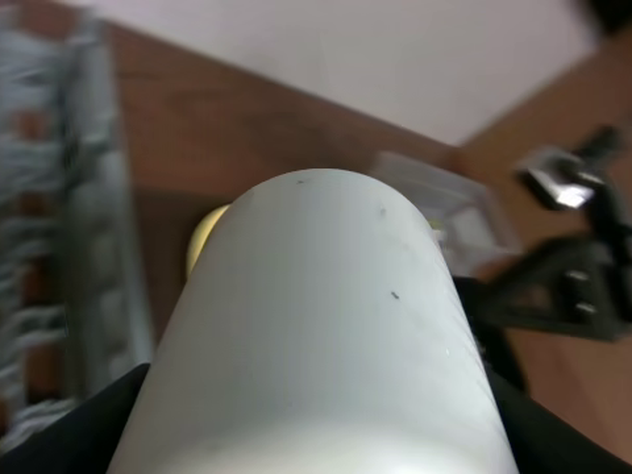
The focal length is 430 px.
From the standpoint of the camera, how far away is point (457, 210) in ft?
2.502

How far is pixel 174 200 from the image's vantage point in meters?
0.408

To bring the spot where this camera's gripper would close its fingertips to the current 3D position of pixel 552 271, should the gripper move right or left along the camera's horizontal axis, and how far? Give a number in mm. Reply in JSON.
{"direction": "right", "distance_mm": 151}

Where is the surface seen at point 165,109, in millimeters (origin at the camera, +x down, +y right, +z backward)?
(-139, -165, -469)

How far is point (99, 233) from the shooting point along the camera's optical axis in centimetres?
26.5

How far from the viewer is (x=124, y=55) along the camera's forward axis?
18.45 inches

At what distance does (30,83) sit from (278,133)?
305mm

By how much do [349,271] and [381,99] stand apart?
78.4 cm

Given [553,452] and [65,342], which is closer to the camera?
[553,452]

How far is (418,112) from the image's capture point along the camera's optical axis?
0.890 m

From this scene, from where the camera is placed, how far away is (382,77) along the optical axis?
745mm

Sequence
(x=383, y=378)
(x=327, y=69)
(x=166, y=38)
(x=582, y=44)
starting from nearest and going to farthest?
1. (x=383, y=378)
2. (x=166, y=38)
3. (x=327, y=69)
4. (x=582, y=44)

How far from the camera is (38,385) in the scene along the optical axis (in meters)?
0.264

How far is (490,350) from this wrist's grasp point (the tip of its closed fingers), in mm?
656

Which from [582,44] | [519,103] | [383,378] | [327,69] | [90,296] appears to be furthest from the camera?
[519,103]

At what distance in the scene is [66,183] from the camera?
0.305 metres

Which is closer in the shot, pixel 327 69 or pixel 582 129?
pixel 327 69

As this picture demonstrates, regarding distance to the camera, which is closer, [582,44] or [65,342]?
[65,342]

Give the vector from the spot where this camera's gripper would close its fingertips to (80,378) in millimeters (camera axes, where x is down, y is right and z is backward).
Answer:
(52, -142, -163)

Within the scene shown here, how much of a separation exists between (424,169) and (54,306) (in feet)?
1.570

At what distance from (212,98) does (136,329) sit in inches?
15.08

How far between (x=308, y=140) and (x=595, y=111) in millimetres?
643

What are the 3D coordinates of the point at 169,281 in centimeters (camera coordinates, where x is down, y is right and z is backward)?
(3.7, -12.4, -36.2)

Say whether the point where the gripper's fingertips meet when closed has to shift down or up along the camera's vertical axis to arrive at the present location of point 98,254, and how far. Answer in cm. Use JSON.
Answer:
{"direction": "up", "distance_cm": 2.3}

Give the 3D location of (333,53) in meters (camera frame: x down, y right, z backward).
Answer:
(-0.280, 0.027, -0.651)

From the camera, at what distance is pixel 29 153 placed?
1.053ft

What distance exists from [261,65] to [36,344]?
48.2 cm
